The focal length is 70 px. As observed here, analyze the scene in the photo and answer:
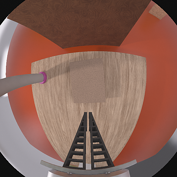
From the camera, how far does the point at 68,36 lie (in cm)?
60.1

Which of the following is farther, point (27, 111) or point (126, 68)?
point (27, 111)

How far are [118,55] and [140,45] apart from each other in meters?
0.99

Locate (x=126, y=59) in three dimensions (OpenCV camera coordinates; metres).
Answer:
(0.221, -0.166, 0.321)

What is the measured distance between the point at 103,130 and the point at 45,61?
65.6 cm

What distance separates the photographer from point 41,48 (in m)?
0.99

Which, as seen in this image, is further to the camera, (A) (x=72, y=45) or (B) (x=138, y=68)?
(A) (x=72, y=45)

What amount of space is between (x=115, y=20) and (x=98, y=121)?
788mm

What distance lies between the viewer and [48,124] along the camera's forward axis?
0.50 m

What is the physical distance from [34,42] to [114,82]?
1926mm

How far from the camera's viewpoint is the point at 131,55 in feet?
1.02

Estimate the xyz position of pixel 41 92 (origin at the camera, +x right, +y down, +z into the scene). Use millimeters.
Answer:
(-378, 29, 444)

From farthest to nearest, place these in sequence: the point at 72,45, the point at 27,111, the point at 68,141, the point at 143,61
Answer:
1. the point at 27,111
2. the point at 72,45
3. the point at 68,141
4. the point at 143,61

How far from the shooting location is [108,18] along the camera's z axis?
301 mm

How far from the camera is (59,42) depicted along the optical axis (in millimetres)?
719

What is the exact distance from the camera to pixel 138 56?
0.30 m

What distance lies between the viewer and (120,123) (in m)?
0.40
